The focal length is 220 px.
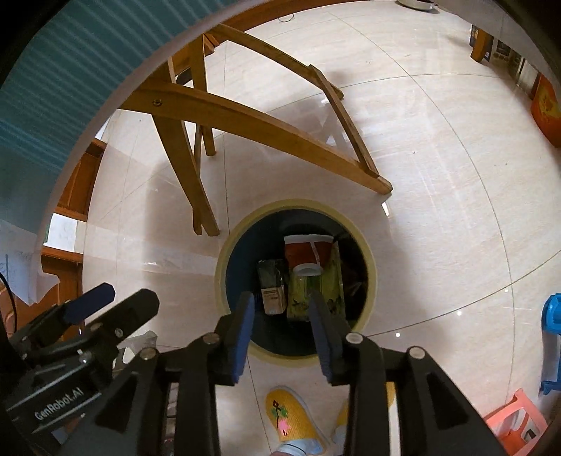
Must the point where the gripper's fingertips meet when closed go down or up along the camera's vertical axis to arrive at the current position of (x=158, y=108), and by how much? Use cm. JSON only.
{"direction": "up", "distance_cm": 17.2}

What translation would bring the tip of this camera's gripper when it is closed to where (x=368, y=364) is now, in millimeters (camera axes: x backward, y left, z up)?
(66, -30, -8)

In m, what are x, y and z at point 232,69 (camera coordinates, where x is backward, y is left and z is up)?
(-0.850, 0.258, 0.918)

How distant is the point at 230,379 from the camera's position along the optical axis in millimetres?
66

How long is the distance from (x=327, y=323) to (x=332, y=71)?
2.925 feet

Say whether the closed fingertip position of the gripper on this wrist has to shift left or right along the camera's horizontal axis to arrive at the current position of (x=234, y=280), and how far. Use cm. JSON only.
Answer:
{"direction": "left", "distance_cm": 7.7}

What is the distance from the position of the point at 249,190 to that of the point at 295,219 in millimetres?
336

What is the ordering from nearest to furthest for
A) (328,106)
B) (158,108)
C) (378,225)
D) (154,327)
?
(158,108)
(378,225)
(328,106)
(154,327)

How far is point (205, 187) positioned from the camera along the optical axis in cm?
70.0

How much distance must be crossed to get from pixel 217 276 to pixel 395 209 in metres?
0.42

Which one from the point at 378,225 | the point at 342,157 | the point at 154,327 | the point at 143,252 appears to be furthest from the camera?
the point at 143,252

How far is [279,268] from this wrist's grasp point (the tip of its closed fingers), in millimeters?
268

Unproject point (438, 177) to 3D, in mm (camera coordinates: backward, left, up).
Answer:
(-432, -413, 167)

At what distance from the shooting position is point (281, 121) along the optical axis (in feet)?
0.79

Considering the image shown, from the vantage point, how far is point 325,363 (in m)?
0.08

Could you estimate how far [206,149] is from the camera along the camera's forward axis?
0.69 metres

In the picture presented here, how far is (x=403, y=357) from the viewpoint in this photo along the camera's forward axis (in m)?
0.07

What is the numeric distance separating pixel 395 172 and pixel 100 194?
184.9 cm

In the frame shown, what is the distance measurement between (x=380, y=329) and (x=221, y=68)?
4.596ft

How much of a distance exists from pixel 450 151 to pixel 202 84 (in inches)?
27.20

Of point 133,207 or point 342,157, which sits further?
point 133,207

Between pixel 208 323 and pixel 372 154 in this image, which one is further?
pixel 208 323

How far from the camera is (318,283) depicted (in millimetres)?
384

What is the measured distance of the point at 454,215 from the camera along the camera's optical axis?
0.40 metres

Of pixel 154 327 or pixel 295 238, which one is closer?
pixel 295 238

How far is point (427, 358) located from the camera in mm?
61

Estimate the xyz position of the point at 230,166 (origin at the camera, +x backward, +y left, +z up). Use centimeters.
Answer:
(-67.5, 16.9, 25.1)
